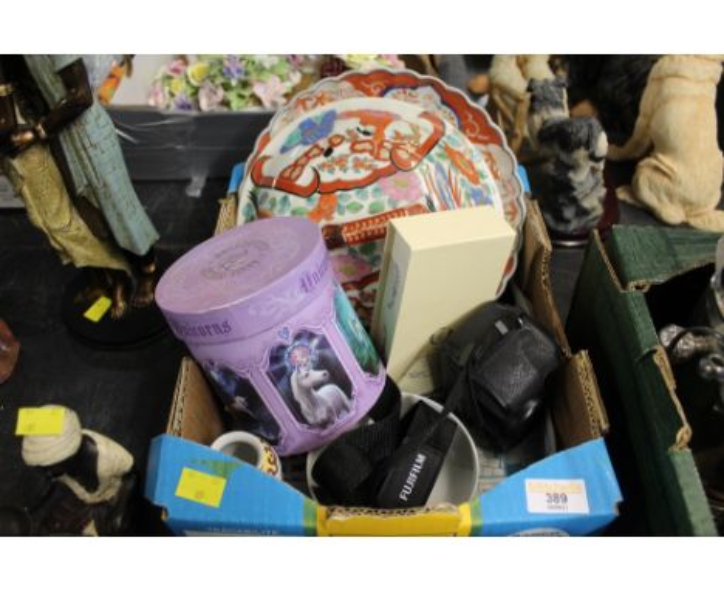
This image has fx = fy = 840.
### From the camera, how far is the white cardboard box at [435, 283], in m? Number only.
0.75

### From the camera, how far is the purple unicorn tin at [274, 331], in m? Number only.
0.68

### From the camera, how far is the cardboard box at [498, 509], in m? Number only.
0.64

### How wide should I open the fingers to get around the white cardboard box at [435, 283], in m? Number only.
0.09

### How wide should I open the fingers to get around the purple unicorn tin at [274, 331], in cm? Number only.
13

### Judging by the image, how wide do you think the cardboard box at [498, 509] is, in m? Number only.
0.36

